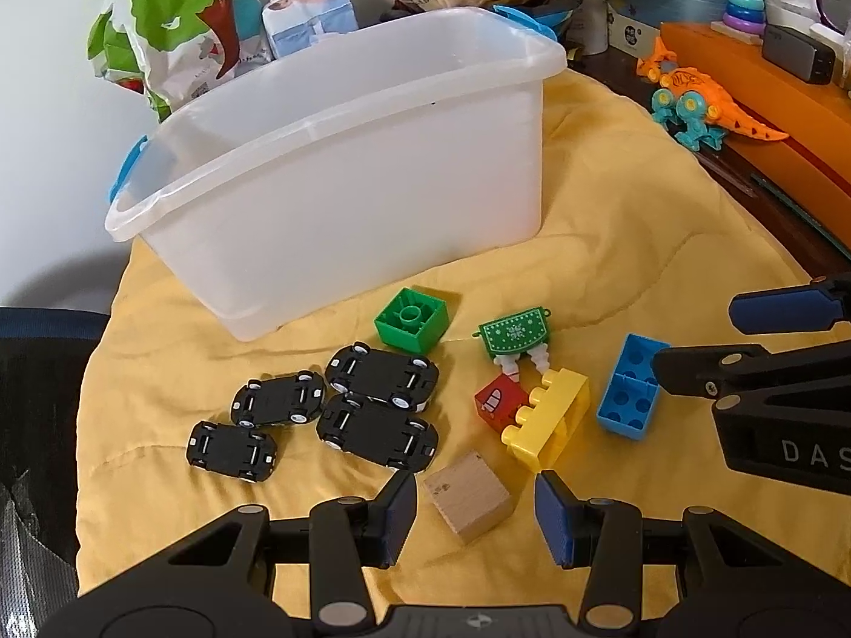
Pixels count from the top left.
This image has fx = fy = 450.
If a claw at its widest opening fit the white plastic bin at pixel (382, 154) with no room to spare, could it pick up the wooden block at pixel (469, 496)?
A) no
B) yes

B) yes

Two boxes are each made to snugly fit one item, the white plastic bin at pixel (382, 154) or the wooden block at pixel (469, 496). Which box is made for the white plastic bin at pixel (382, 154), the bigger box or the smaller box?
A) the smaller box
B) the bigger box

B) the bigger box

